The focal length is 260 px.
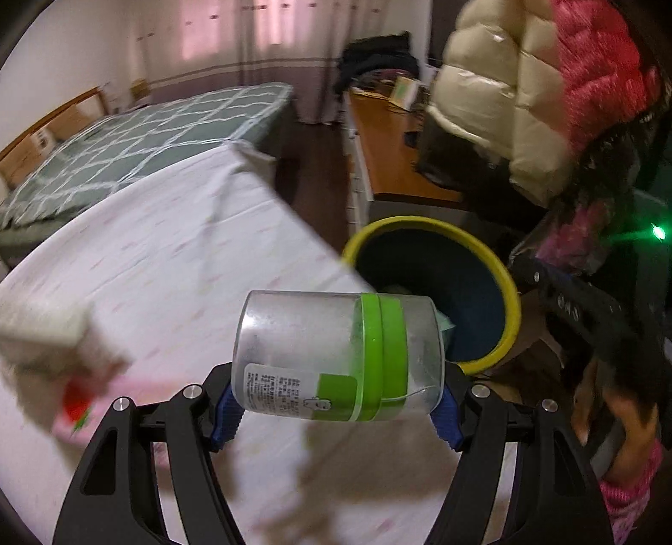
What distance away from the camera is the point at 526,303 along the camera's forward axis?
1.382 feet

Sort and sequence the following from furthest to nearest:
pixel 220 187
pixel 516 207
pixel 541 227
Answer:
pixel 516 207, pixel 541 227, pixel 220 187

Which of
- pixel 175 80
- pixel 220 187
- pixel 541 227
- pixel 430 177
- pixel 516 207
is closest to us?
pixel 220 187

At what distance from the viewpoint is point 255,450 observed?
131 millimetres

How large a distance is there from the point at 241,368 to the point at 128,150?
1.44 meters

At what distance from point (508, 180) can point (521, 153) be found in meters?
0.12

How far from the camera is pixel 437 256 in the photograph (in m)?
0.39

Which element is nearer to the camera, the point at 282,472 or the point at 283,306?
the point at 283,306

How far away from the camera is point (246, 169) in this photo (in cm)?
32.4

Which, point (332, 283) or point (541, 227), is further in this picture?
point (541, 227)

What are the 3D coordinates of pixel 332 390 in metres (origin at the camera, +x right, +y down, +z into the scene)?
(-0.001, 0.036, 0.074)

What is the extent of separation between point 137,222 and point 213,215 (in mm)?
108

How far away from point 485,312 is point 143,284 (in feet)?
1.39

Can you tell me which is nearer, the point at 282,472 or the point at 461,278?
the point at 282,472

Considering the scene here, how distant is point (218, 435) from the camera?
0.199 feet

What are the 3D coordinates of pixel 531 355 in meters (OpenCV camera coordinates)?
(0.596, 0.250, 0.600)

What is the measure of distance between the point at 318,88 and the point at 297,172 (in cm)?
118.0

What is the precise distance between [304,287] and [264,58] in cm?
294.5

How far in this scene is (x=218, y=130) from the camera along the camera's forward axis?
3.048ft

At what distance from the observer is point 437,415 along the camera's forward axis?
0.08 m

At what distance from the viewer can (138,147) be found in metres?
0.89

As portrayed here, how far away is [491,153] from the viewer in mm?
372

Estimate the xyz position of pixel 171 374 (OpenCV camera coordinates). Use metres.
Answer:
(-0.121, 0.075, 0.154)
